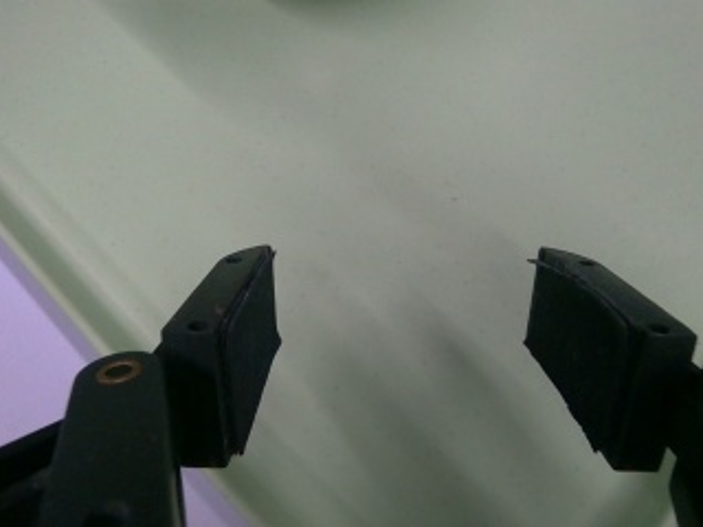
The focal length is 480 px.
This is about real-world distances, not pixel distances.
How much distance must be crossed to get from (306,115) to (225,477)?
4.31 inches

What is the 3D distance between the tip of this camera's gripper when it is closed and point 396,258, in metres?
0.03

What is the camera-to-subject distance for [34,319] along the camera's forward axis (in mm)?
140

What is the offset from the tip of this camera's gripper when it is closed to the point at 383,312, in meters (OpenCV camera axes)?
(-0.002, 0.007, 0.021)

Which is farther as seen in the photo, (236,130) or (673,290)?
(236,130)

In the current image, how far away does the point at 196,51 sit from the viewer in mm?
167

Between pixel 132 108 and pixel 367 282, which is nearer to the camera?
pixel 367 282

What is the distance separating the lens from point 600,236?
137 millimetres

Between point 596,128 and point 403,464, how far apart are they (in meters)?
0.12

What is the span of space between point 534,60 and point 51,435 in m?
0.17

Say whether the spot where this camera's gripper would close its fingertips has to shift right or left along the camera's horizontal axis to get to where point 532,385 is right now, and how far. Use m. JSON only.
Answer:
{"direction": "right", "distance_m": 0.036}

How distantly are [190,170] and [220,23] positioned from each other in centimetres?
6.0

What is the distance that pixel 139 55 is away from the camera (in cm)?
16.7

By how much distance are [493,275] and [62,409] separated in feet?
0.41

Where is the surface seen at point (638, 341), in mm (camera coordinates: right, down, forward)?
(41, 11, 66)

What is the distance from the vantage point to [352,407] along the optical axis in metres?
0.12

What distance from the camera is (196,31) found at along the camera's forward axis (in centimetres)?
17.0

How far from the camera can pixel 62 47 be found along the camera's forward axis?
0.17 metres

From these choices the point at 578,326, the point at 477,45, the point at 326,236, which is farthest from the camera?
the point at 477,45

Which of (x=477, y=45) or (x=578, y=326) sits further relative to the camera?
(x=477, y=45)

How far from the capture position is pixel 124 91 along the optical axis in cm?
16.3

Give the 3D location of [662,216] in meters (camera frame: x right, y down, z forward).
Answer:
(0.092, -0.014, 0.138)

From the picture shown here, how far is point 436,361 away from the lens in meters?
0.13

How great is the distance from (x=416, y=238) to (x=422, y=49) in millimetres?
70

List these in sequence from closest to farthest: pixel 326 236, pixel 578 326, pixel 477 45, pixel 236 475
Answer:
pixel 578 326, pixel 236 475, pixel 326 236, pixel 477 45

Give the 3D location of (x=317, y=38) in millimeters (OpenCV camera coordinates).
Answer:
(-12, -78, 166)

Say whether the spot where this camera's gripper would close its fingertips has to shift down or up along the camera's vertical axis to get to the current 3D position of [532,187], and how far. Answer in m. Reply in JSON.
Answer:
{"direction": "up", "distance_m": 0.029}
